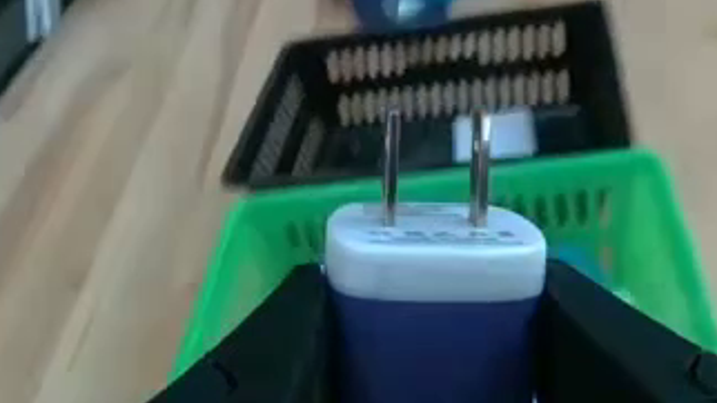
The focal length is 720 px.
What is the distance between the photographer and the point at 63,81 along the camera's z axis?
52.5 centimetres

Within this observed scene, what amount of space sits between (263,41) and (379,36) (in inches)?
6.46

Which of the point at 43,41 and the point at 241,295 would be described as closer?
the point at 241,295

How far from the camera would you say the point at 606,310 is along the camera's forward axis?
8.7 centimetres

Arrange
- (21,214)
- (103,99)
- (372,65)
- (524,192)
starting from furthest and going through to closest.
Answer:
(103,99), (21,214), (372,65), (524,192)

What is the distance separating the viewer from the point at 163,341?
30.7cm

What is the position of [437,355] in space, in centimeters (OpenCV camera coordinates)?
(1.0, 1.9, 9.0)

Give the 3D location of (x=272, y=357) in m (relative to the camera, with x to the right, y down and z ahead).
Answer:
(-0.009, 0.016, 0.075)

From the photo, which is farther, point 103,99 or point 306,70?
point 103,99

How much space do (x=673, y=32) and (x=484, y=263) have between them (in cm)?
34.5

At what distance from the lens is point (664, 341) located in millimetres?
78

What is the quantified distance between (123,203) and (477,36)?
204mm

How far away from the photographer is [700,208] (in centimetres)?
28.6

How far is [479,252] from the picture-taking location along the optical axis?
9.0cm

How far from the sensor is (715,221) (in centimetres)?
28.0

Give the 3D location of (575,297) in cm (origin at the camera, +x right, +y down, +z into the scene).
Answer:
(2.7, 1.2, 9.1)

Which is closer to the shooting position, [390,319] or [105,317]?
[390,319]

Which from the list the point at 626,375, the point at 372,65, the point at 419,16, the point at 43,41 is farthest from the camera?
the point at 43,41

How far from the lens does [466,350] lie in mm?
90

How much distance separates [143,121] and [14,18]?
0.255 m

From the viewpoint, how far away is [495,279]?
89 mm
